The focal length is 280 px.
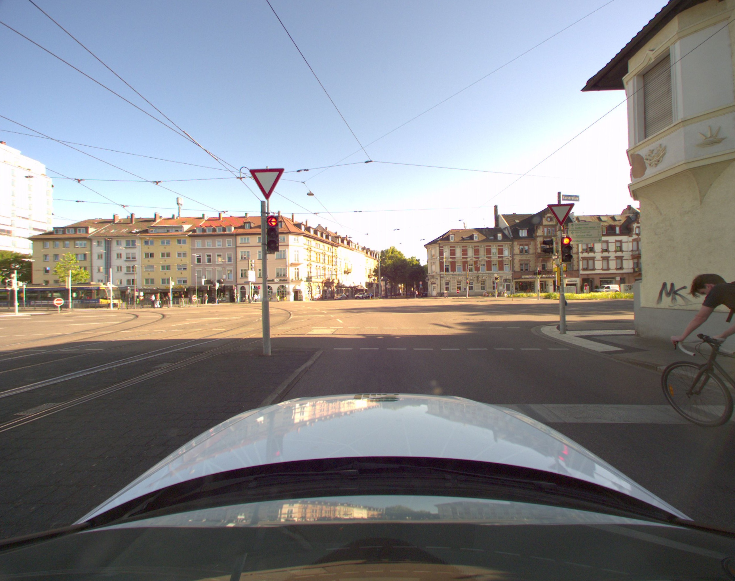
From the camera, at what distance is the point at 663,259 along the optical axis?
22.9 feet

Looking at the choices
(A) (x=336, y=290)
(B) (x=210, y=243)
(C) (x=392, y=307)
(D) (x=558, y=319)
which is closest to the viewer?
(D) (x=558, y=319)

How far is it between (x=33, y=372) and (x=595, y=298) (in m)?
36.6

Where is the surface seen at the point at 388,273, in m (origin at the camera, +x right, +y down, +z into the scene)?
(4.04, -3.87, 67.76)

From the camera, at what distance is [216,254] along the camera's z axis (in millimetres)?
58403

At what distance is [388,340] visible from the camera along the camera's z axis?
8047mm

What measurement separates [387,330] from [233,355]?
17.5 ft

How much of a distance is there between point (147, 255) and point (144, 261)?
1455 millimetres

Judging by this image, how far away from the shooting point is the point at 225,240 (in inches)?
2297

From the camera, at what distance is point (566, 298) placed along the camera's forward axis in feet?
93.1

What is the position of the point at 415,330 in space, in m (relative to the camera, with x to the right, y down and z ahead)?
(1.57, 1.51, 10.01)

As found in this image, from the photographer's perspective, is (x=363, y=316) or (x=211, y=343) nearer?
(x=211, y=343)

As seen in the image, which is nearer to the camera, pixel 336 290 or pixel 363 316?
pixel 363 316

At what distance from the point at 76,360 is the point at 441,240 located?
56680mm

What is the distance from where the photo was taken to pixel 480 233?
2358 inches

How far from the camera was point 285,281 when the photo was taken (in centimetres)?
5795

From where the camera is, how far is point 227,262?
58494 millimetres

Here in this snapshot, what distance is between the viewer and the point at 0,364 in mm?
5783

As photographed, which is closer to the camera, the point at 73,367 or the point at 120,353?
the point at 73,367

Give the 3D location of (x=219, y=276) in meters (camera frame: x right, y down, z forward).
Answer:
(-32.63, -2.54, 58.54)

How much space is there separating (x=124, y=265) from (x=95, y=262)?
6339 mm

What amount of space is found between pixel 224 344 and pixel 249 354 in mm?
2018

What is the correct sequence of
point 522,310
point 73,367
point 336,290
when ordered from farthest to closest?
1. point 336,290
2. point 522,310
3. point 73,367
